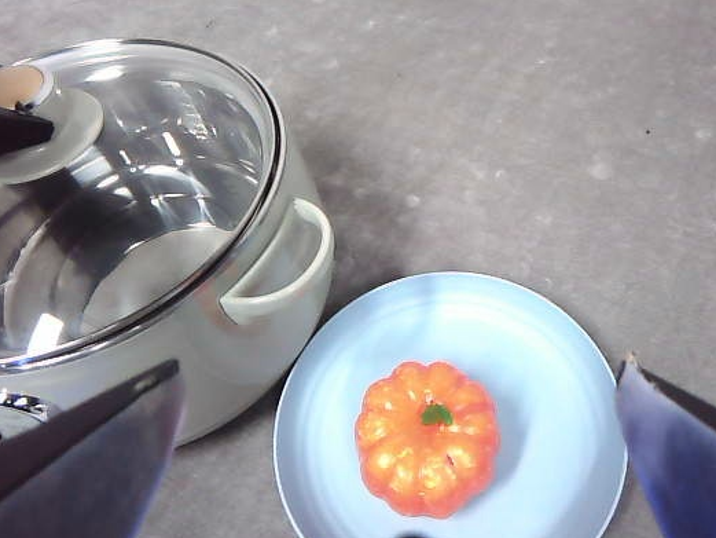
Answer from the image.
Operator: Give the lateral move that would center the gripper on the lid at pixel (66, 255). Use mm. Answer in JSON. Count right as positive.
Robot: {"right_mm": -231}
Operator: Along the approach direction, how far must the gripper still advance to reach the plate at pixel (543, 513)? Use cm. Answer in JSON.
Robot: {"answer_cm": 14.9}
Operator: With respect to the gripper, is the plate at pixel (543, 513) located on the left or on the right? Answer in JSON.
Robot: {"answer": "right"}
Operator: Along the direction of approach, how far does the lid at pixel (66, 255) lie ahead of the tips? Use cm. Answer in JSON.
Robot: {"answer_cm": 28.6}
